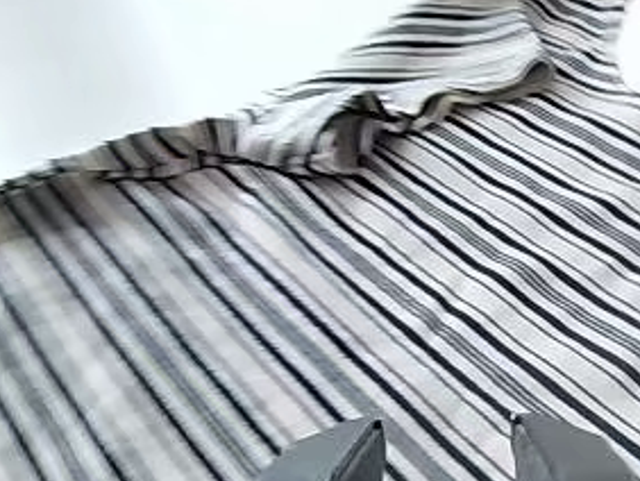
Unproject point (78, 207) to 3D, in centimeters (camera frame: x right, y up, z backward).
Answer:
(-8.6, 0.9, -28.4)

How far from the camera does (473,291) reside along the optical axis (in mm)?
215

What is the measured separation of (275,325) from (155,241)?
66mm

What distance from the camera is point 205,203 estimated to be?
0.275 m

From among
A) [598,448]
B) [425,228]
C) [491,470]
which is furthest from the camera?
[425,228]

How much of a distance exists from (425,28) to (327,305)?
0.159 metres

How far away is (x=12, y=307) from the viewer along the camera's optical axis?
25.5 cm

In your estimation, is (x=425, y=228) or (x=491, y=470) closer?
(x=491, y=470)

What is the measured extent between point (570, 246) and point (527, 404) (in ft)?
0.221

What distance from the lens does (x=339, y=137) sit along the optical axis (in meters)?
0.278

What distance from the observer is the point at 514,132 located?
0.276 m

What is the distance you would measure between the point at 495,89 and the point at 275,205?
0.103m

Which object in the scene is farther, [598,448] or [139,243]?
[139,243]

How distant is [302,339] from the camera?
0.214 m

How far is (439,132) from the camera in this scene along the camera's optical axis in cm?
28.3

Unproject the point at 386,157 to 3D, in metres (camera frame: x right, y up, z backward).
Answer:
(0.026, 0.031, -0.277)

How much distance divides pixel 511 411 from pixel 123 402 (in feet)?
0.373

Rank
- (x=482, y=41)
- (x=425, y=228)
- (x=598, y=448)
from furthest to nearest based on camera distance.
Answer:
1. (x=482, y=41)
2. (x=425, y=228)
3. (x=598, y=448)

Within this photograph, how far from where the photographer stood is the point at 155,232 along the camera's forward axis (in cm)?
26.8

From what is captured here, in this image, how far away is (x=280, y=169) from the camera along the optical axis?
28.2cm

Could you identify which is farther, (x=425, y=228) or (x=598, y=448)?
(x=425, y=228)

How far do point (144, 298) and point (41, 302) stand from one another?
35 millimetres

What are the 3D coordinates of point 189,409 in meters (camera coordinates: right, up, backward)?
(-0.038, -0.049, -0.204)
